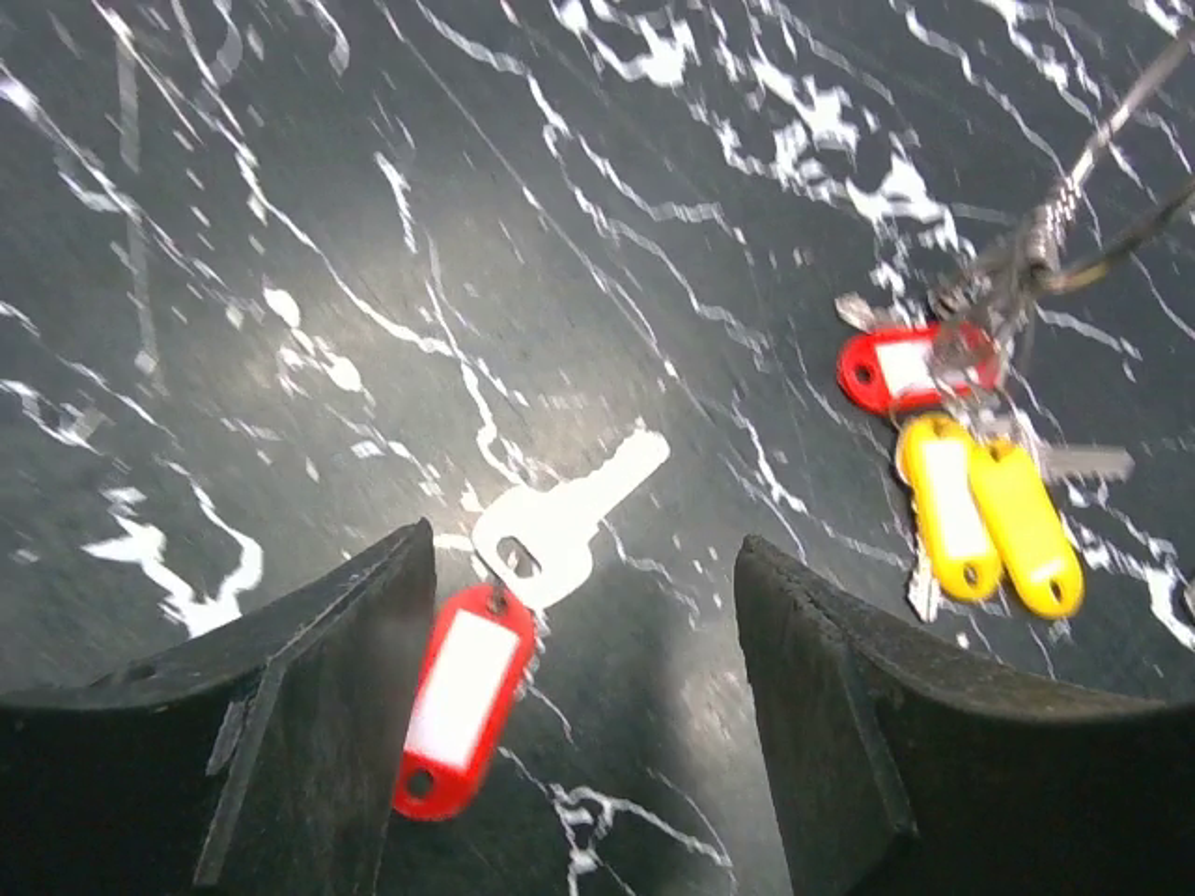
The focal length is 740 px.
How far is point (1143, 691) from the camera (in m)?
0.190
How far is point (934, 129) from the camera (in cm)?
23.2
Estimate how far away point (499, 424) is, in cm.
17.5
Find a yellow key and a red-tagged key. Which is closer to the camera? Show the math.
Yellow key: pixel (1011, 493), depth ≈ 18.9 cm
Red-tagged key: pixel (482, 635), depth ≈ 15.8 cm
Compare the depths: 15.8 < 18.9
Closer to the camera: red-tagged key
